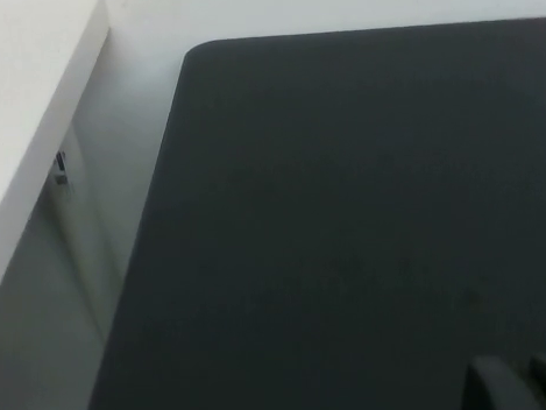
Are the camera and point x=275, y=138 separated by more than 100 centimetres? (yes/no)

no

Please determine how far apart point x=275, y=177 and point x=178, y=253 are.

about 10.4 centimetres

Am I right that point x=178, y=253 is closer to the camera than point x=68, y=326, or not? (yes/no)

yes

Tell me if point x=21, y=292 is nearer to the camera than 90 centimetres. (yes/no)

no

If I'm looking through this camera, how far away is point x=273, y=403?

about 38.5 centimetres

